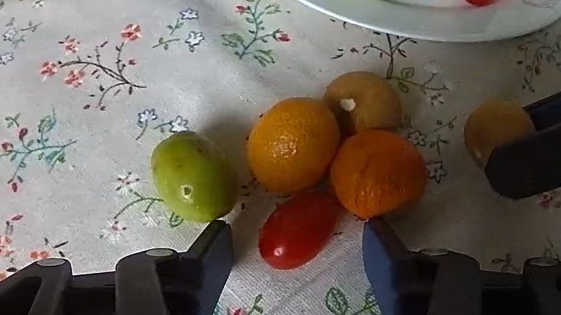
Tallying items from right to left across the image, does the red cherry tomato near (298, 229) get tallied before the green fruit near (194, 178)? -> yes
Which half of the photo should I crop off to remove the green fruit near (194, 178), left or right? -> left
